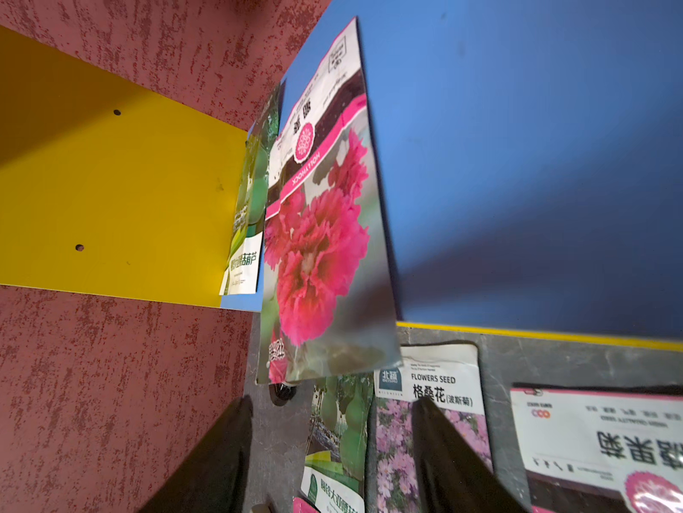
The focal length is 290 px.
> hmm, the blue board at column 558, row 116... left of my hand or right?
right
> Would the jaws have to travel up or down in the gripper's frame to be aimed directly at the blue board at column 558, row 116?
up
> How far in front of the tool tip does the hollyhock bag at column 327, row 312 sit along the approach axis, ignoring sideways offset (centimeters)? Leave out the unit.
3.5
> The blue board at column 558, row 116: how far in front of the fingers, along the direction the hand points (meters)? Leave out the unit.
0.010
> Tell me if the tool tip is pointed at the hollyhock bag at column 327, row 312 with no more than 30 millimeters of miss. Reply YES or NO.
YES
